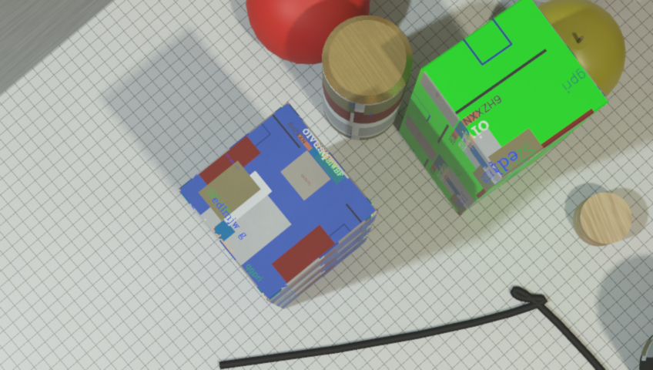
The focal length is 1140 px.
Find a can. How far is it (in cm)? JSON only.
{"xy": [364, 75], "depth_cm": 65.7}
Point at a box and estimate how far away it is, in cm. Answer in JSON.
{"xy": [497, 104], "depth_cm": 59.6}
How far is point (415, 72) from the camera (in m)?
0.794
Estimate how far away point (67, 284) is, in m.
0.775
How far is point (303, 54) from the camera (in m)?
0.742
